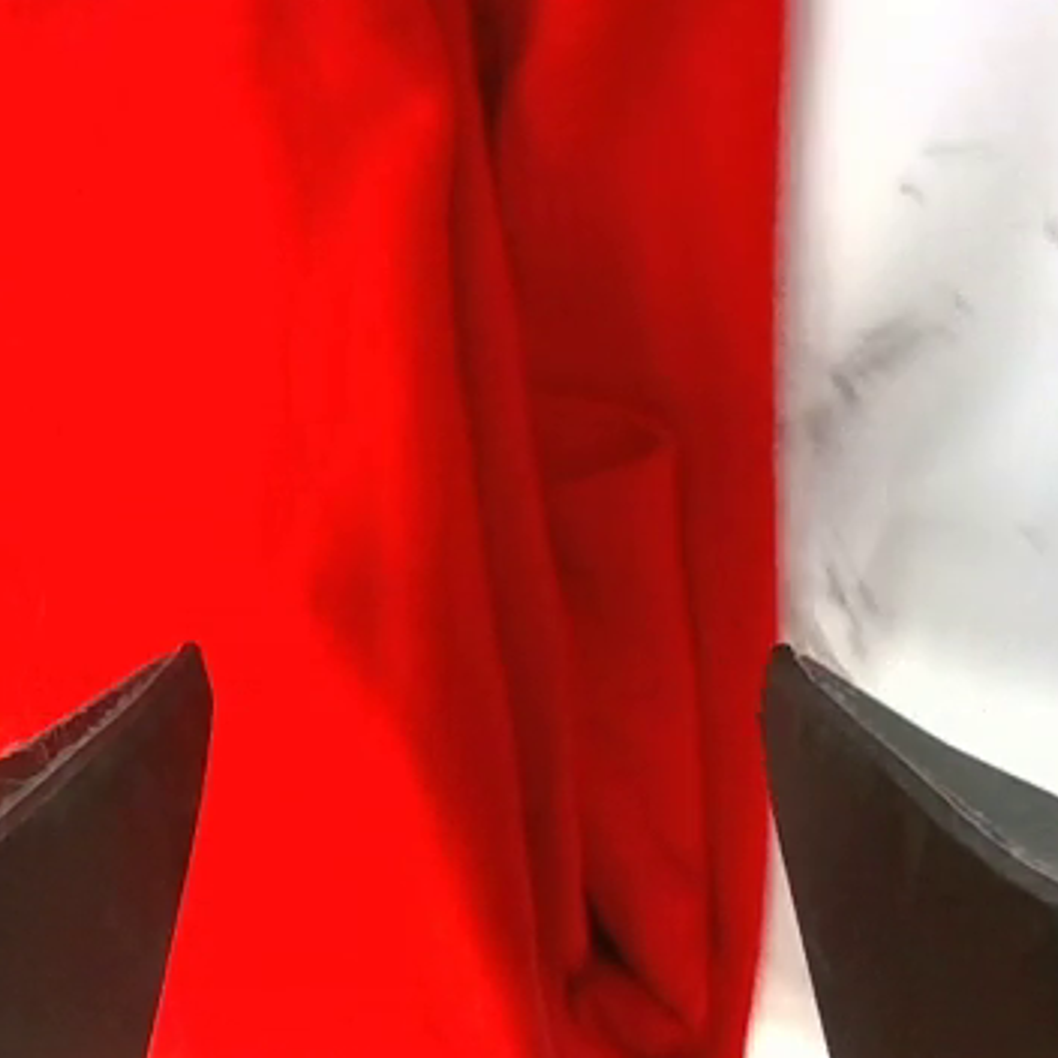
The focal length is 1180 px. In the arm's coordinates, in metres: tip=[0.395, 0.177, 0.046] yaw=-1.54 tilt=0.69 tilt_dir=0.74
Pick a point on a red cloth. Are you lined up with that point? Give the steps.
Red cloth: at (238, 247)
Spot straight below the gripper: (530, 641)
Offset right in the image ≈ -0.036 m
Offset up in the image ≈ 0.052 m
Image right, in the arm's axes = (cos(yaw), sin(yaw)) = (cos(-1.54), sin(-1.54)) = (0.031, -1.000)
Image up, in the arm's axes = (-sin(yaw), cos(yaw)) = (1.000, 0.031)
Move = offset right × image right + offset up × image up = -0.036 × (0.031, -1.000) + 0.052 × (1.000, 0.031) = (0.051, 0.038) m
Goal = tip + move = (0.395, 0.177) + (0.051, 0.038) = (0.446, 0.215) m
Length of the move = √(0.051² + 0.038²) = 0.064 m
Lined up (within 0.02 m)? 0.064 ≥ 0.02, so no
